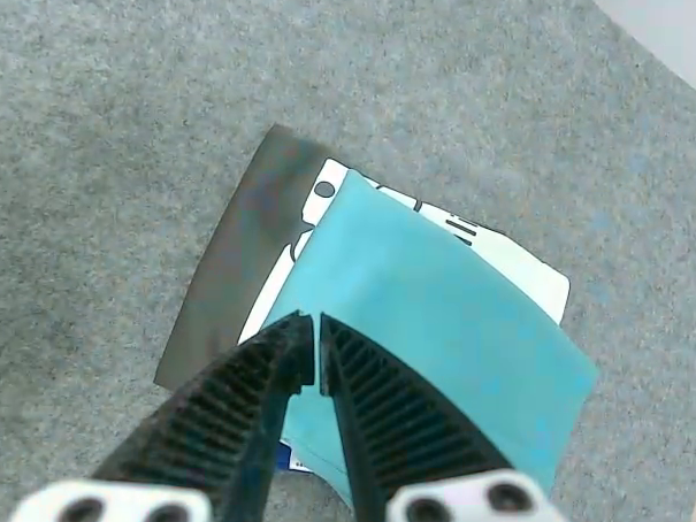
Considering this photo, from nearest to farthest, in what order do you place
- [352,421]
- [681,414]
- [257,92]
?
1. [352,421]
2. [257,92]
3. [681,414]

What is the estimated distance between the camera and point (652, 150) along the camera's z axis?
39.8 cm

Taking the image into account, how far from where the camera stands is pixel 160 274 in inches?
10.99

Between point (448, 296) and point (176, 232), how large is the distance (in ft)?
0.485

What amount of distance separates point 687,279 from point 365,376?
39.7cm

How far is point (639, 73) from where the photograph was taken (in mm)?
394

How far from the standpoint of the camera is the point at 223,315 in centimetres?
26.7

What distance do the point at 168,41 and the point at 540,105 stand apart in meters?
0.244

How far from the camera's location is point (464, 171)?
343 millimetres

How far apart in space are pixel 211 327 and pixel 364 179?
0.109 meters

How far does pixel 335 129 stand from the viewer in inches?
12.35

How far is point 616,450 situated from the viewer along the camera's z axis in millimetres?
383

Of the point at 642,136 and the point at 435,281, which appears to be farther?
the point at 642,136

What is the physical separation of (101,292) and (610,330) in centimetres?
33.8

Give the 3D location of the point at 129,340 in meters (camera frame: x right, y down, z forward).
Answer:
(-0.114, 0.042, 0.274)

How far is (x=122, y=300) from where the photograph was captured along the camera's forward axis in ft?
0.895

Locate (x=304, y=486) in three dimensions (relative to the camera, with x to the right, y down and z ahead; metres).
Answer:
(-0.025, 0.131, 0.305)

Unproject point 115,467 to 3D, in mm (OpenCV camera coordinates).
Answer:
(-37, 32, 83)

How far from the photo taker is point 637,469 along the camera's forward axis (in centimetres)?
39.0

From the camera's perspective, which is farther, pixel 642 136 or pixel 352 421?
pixel 642 136

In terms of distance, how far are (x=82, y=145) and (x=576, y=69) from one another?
0.327 meters

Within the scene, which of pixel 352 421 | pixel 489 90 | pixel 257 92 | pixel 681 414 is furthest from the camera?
pixel 681 414

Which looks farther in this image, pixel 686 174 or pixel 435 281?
pixel 686 174
